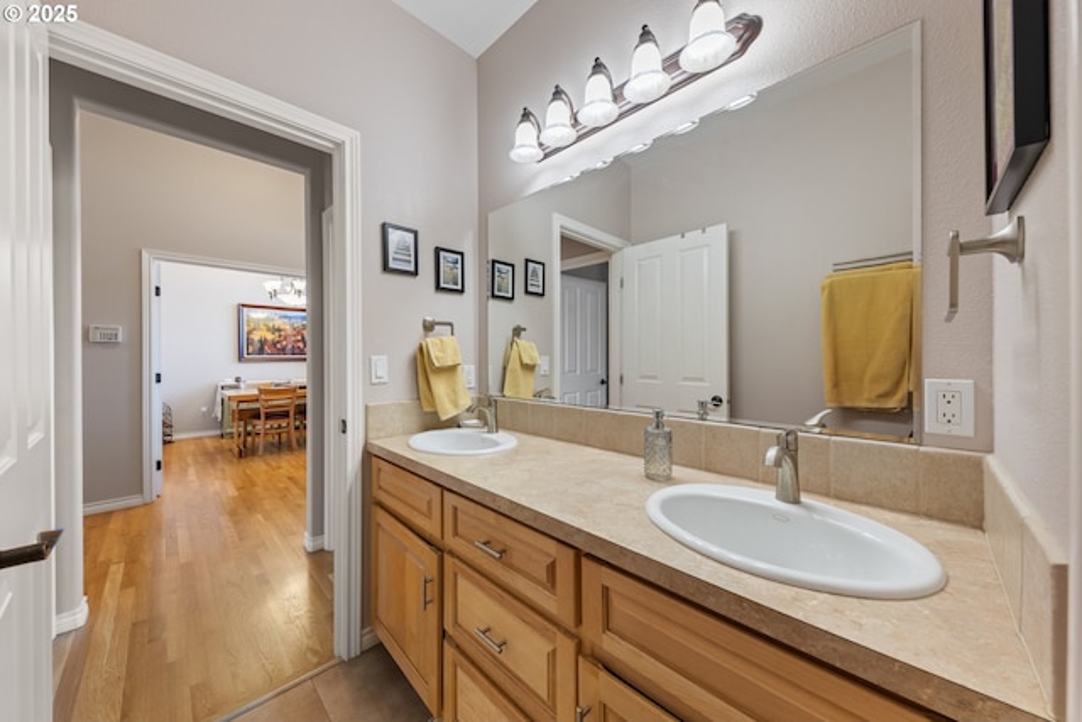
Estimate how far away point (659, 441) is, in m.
1.112
